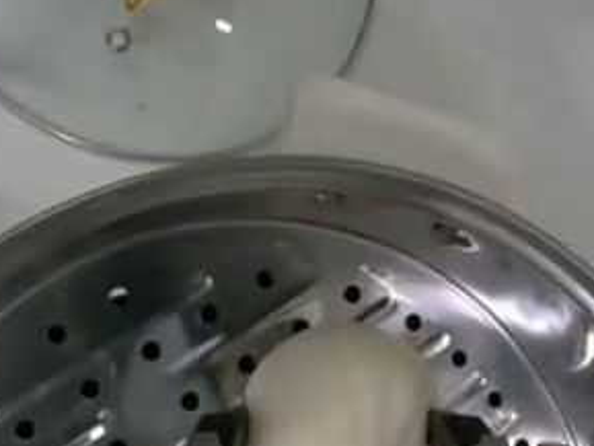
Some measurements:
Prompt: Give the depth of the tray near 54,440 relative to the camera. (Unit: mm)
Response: 226

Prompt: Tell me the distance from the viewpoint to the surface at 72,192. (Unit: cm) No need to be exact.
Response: 40

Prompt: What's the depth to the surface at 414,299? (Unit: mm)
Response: 254

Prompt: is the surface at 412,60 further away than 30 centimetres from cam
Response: Yes.

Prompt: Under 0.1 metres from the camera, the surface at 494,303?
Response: No.

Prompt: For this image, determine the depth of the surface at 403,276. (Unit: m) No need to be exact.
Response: 0.25

